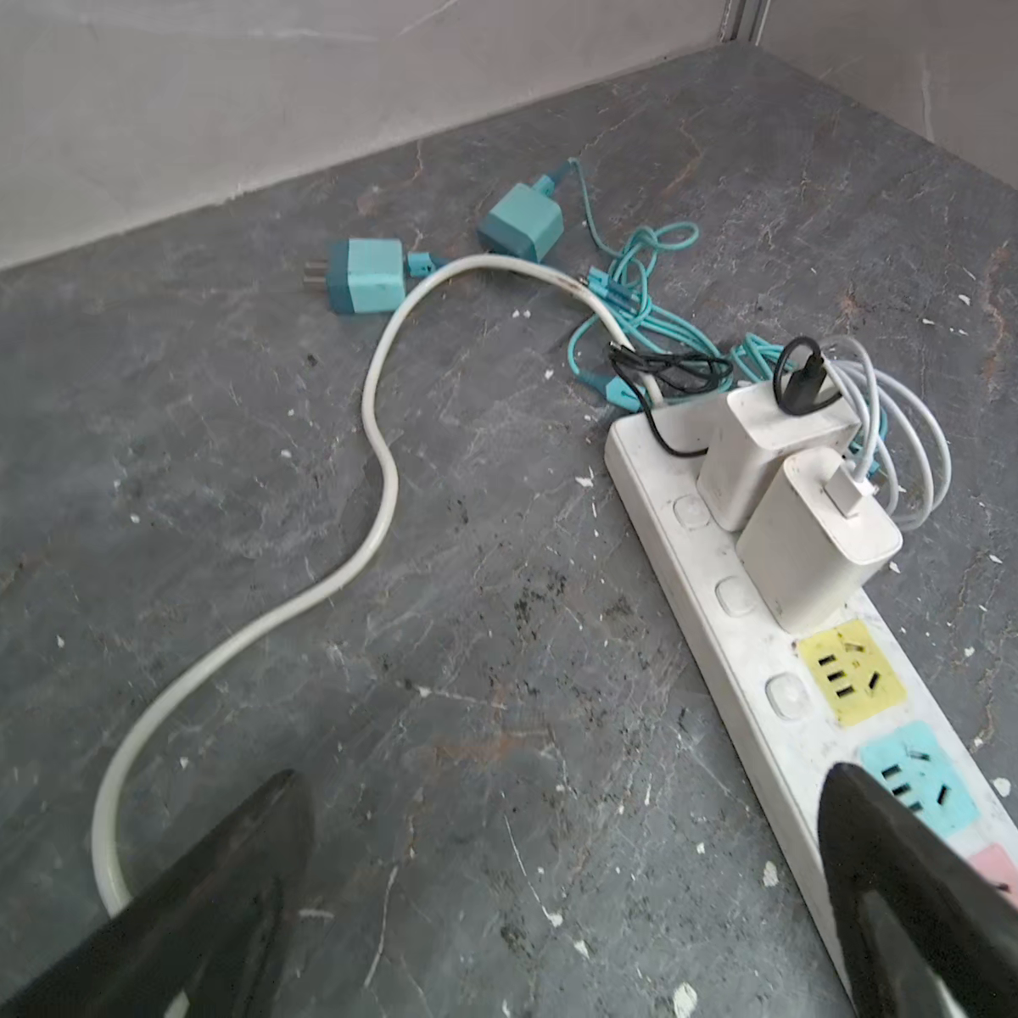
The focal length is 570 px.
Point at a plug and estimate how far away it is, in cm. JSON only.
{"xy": [520, 227], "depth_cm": 37.8}
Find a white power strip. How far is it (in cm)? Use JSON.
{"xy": [791, 740], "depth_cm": 21.8}
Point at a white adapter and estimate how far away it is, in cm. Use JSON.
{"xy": [814, 549], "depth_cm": 20.8}
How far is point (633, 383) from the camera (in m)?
0.335
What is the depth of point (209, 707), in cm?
23.6
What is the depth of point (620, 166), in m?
0.482
